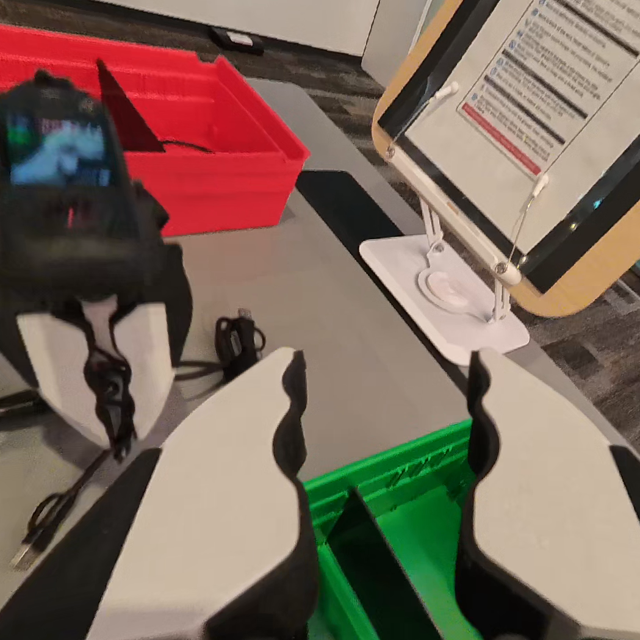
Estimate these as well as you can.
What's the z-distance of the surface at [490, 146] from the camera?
49.7 cm
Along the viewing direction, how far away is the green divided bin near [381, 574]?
29.6 cm
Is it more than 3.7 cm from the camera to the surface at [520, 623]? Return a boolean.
true
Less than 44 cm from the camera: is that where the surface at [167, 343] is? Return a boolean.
true
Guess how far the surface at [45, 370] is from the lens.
27.5 cm
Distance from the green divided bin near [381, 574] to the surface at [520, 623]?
26.7 cm
